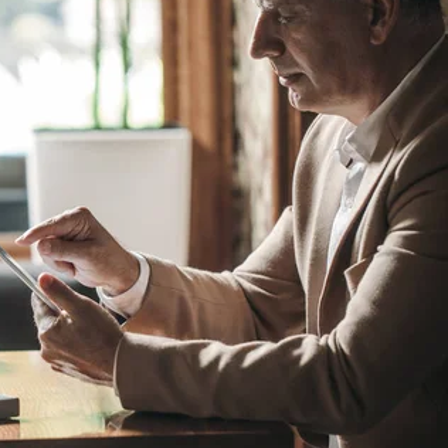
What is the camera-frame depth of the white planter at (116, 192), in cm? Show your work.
Edges: (27, 196), (190, 196)
Real size across the view ≈ 30.7 cm
Size in pixels = 190 − 27 = 163 px
Focal length ≈ 2060 px
Depth = focal length × real size ÷ size in pixels = 2060 × 30.7 ÷ 163 = 388.0 cm
